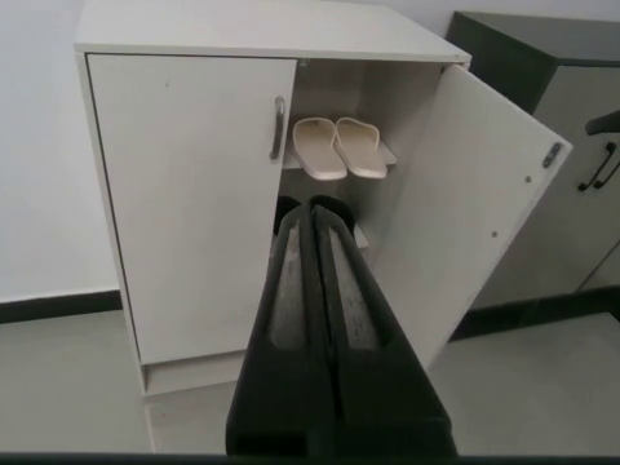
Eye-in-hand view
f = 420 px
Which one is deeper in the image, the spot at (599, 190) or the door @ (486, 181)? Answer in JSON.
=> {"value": "spot at (599, 190)"}
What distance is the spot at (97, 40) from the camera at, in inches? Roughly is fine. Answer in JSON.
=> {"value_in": 19}
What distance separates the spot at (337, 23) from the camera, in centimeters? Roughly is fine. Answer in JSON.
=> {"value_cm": 71}
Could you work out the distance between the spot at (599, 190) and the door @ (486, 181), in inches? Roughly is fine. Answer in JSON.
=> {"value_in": 23}
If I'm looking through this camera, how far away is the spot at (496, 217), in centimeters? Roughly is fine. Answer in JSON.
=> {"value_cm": 67}
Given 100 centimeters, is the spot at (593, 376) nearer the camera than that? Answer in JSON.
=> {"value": false}
